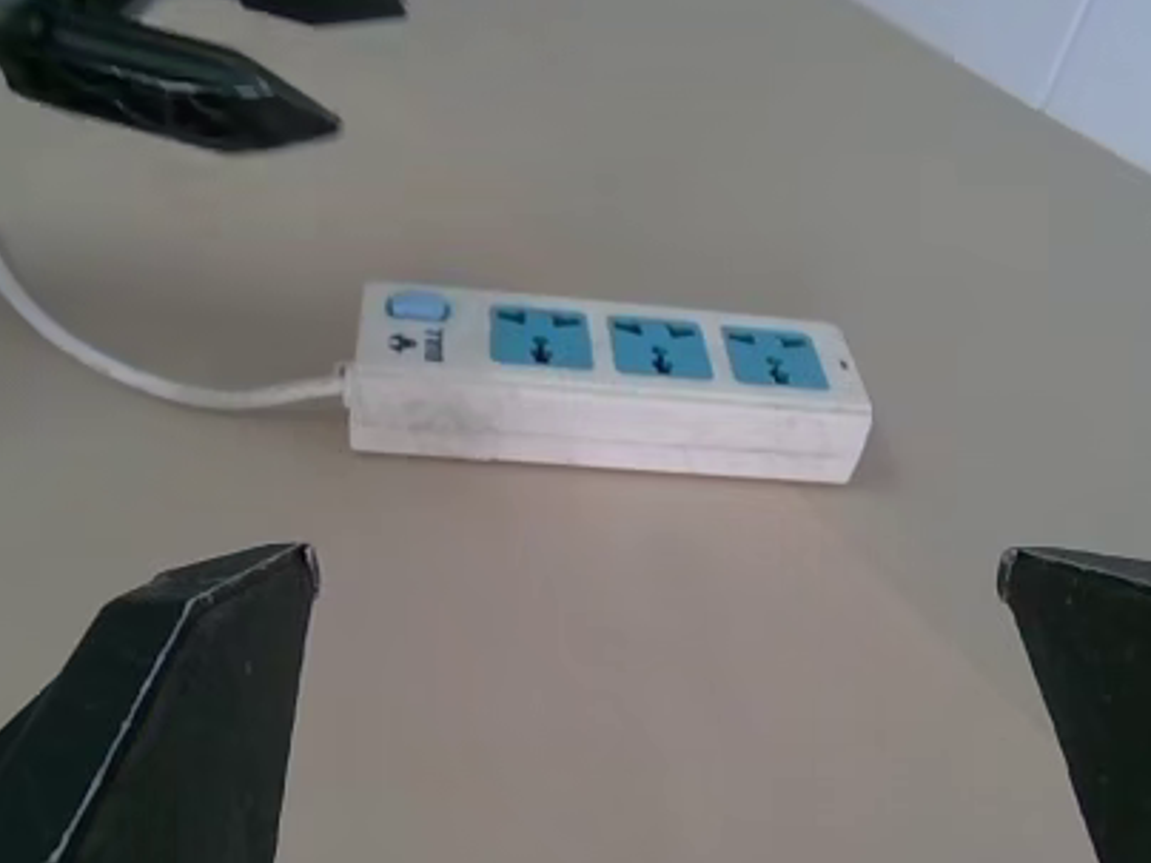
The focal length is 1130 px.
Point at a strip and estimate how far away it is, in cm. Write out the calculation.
Position in the image: (613, 380)
Edge pixels: (352, 366), (867, 400)
Size in the image = √((867 - 352)² + (400 - 366)²) = 516 px
True size ≈ 17.0 cm
Distance from the camera = focal length · true size / size in the image = 1130 · 17.0 / 516 = 37.2 cm
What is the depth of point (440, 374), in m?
0.356
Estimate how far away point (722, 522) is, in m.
0.375
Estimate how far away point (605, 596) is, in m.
0.341
